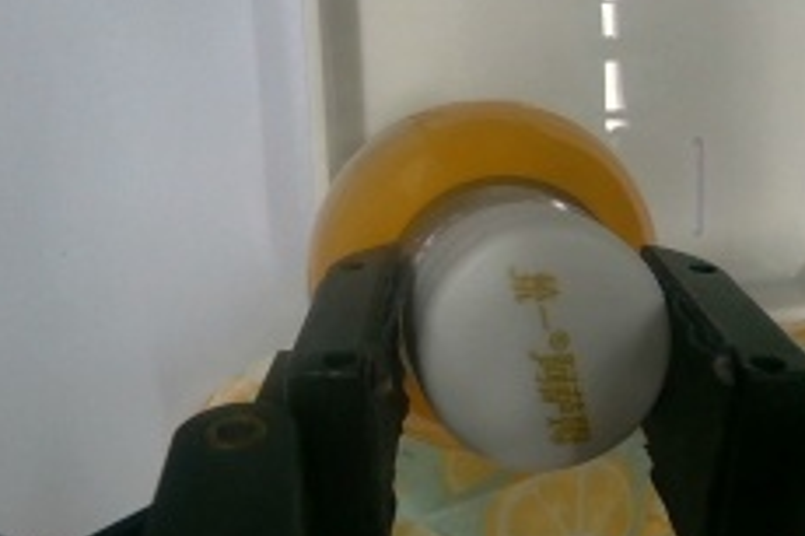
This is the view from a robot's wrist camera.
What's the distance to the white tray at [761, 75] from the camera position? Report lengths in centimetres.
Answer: The white tray at [761, 75] sits about 26.9 cm away.
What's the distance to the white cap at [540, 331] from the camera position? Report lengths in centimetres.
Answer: The white cap at [540, 331] sits about 8.9 cm away.
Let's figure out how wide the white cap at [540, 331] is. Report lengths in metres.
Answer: Around 0.030 m, I'd say.
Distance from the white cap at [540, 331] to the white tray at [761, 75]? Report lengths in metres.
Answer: 0.220 m or so.
